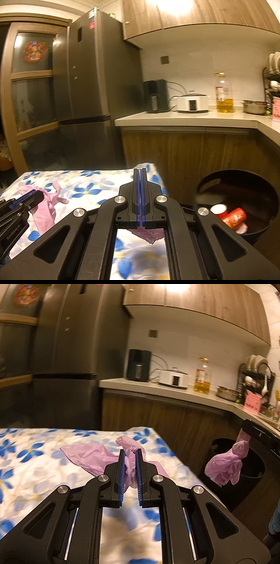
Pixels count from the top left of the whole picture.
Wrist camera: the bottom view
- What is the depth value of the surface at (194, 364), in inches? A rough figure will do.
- 48 in
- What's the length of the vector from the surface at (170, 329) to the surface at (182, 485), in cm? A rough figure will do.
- 145 cm
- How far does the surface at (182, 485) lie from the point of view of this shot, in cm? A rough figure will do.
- 30 cm
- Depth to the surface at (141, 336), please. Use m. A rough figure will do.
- 1.21 m
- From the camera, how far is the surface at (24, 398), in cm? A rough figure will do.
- 92 cm
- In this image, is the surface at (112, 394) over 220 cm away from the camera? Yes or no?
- no
